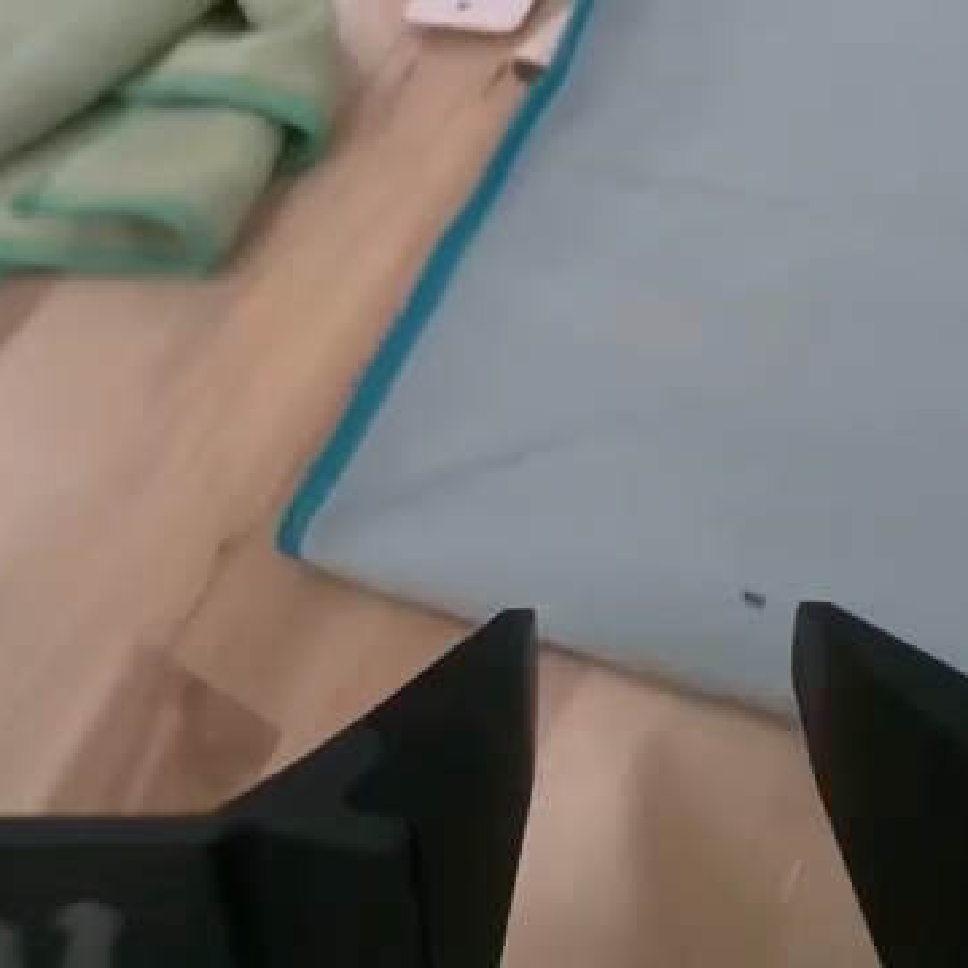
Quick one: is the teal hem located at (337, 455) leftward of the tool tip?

yes

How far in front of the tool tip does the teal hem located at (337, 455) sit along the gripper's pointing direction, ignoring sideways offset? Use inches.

2.8

